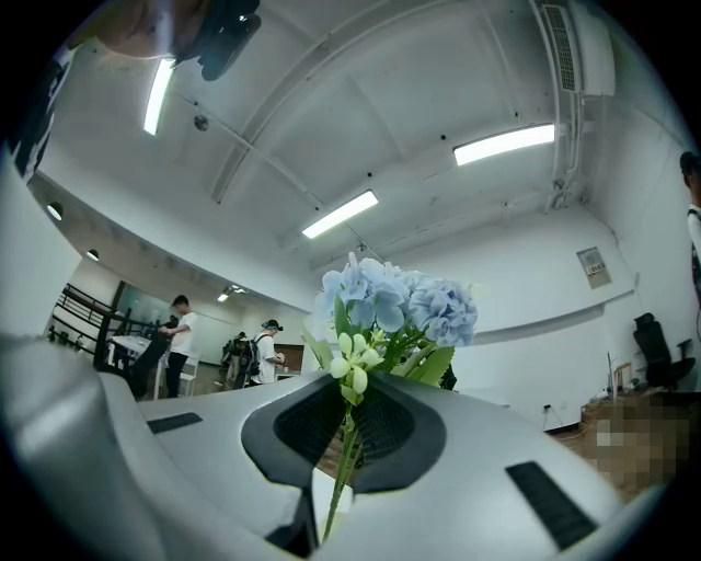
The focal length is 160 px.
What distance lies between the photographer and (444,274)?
7.803 ft

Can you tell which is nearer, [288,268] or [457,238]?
[457,238]

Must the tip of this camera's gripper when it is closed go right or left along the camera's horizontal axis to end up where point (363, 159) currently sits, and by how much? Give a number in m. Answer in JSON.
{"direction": "right", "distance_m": 0.165}

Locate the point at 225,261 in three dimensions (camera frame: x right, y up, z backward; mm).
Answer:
(-2125, 399, -2387)

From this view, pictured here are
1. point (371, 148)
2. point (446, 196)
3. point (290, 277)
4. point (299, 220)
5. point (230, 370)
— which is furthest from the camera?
point (230, 370)

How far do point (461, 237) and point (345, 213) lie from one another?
6.343 feet

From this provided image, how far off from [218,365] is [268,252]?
16.465 ft

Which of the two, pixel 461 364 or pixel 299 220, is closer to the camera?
pixel 461 364

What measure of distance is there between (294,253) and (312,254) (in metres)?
0.418

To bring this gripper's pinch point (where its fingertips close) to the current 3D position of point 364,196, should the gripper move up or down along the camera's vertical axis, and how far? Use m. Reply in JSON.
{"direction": "up", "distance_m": 1.043}

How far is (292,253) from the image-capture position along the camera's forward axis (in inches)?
138.56

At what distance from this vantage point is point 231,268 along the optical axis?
8.066ft

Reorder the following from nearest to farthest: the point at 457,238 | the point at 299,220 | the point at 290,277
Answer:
the point at 457,238
the point at 299,220
the point at 290,277

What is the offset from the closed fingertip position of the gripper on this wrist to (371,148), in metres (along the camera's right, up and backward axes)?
(0.265, 1.733, -1.578)

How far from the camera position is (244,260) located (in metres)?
2.667

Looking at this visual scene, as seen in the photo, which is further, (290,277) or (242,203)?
(290,277)

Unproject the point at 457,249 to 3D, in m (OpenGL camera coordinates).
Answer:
(1.709, 0.573, -2.356)

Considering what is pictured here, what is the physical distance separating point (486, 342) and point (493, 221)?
1.861 meters

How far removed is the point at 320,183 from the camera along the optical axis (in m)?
2.172

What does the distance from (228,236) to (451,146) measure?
143.30 inches

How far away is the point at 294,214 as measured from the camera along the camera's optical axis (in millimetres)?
2729

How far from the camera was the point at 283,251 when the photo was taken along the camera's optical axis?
3.330 meters

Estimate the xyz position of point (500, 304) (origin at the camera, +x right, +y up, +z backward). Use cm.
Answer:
(196.3, -25.2, -173.2)

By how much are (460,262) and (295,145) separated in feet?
9.349

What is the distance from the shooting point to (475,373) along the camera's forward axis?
65.82 inches

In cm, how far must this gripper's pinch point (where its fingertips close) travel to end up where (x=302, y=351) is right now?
386.2

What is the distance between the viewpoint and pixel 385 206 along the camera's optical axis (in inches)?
93.86
